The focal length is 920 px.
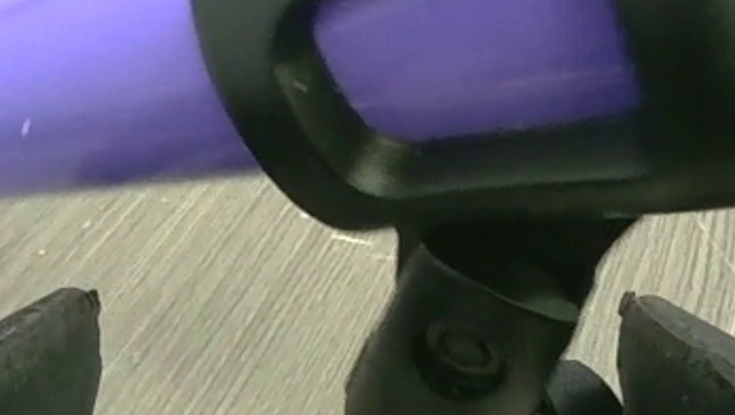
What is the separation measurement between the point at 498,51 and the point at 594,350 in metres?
0.273

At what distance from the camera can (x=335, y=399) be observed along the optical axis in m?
0.319

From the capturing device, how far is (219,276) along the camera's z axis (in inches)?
14.22

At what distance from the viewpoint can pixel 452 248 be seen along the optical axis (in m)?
0.098

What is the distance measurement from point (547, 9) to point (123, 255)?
0.318 m

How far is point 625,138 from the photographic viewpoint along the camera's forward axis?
0.076 metres

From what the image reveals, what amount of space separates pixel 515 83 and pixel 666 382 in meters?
0.064

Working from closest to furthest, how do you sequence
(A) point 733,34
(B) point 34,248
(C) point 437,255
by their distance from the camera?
(A) point 733,34, (C) point 437,255, (B) point 34,248

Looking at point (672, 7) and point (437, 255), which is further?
point (437, 255)

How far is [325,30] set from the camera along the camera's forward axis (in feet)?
0.279

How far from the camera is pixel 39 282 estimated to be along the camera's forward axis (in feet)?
1.181

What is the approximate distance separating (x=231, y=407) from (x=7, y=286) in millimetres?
109

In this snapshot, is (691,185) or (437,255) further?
(437,255)

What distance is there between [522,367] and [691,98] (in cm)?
4.3

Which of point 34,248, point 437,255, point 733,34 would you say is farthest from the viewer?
point 34,248

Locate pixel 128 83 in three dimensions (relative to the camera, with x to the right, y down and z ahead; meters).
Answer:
(-0.026, -0.013, 0.098)

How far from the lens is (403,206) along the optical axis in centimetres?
8.9

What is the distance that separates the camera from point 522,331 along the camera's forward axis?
0.100m

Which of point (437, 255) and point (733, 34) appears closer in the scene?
point (733, 34)

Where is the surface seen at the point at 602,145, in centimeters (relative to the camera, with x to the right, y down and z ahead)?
(2.0, -0.5, 7.8)

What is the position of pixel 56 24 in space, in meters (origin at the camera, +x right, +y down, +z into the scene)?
(-0.035, -0.021, 0.103)

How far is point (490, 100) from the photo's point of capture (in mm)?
81
